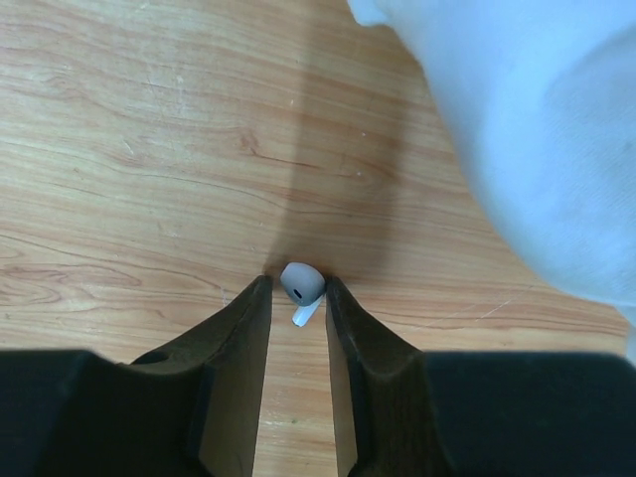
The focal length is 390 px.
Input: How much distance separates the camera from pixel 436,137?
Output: About 114 millimeters from the camera.
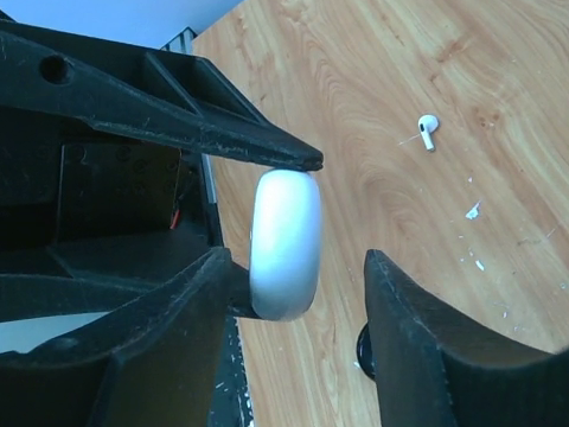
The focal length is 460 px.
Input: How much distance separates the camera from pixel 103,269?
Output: About 163 millimeters from the camera.
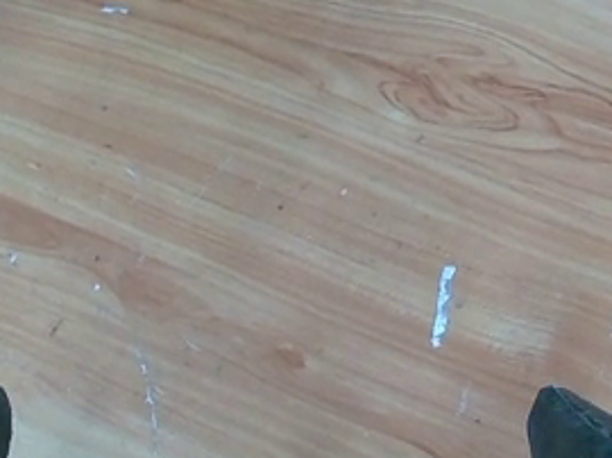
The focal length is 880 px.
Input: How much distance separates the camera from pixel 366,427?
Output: About 245 millimeters from the camera.
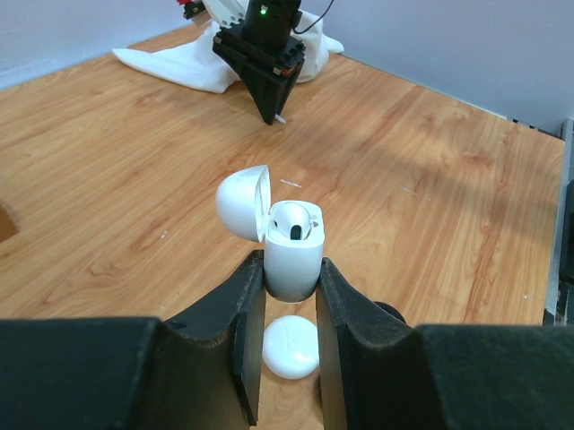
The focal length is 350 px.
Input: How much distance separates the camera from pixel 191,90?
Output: About 532 millimeters from the camera.
